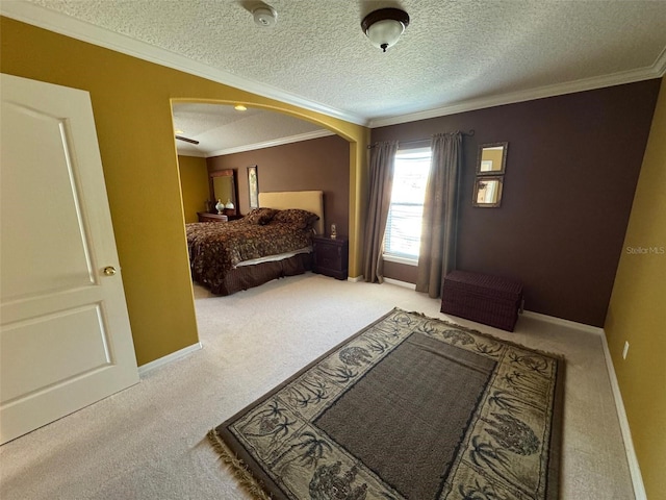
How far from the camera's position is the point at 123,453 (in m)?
1.49

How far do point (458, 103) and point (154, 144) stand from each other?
3.19 m

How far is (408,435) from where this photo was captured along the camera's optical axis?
1.58 meters

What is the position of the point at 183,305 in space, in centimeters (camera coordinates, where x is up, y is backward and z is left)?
(-49, -231, 131)

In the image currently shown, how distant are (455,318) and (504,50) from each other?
250cm

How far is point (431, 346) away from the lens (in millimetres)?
2484

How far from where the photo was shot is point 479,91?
275 cm

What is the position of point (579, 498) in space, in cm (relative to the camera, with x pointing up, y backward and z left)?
(-118, -126, -117)

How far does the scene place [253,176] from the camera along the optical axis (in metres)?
6.20

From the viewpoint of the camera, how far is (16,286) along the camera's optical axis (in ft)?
4.91

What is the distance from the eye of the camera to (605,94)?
2.41m

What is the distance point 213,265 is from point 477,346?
3348 millimetres

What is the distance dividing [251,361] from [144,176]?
1699 mm

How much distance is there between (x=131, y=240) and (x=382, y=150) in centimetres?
324

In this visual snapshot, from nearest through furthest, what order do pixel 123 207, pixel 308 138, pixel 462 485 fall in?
pixel 462 485 < pixel 123 207 < pixel 308 138

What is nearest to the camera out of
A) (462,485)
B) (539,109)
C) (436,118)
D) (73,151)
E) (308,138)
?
(462,485)

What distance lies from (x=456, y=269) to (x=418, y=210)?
96 cm

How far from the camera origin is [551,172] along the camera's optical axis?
274 centimetres

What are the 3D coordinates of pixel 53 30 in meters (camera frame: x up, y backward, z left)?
(1.26, -1.52, 1.61)

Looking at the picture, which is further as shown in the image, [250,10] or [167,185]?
[167,185]

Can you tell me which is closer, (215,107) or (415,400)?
(415,400)

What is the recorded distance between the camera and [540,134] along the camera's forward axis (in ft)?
9.01
